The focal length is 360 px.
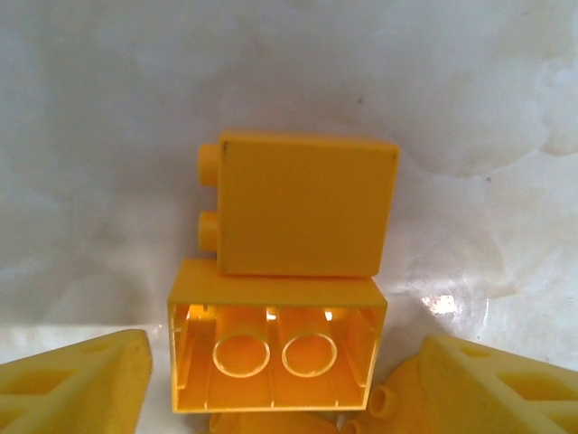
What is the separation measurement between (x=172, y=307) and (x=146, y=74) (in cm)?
5.2

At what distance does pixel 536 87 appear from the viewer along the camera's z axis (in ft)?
0.290

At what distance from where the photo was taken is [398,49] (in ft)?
0.270

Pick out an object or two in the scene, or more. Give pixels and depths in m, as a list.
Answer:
- yellow brick (275, 347): 0.091 m

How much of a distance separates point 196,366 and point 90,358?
0.026 meters

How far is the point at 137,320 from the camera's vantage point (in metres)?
0.101

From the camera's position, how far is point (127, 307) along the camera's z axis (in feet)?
0.327

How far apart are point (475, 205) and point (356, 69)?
5.0cm

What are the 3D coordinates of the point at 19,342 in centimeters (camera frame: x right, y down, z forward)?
(-7.5, 3.5, 10.0)

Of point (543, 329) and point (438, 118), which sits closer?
point (438, 118)

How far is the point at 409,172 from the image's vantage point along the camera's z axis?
93mm

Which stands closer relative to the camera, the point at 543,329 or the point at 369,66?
the point at 369,66

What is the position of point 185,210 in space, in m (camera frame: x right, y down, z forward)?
(-0.025, -0.003, 0.091)

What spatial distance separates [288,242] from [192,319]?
0.123 ft

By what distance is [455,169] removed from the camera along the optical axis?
9.4cm

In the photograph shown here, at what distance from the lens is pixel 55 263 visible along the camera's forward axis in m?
0.093

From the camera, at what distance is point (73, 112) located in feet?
0.265

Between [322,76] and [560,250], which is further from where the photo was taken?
[560,250]
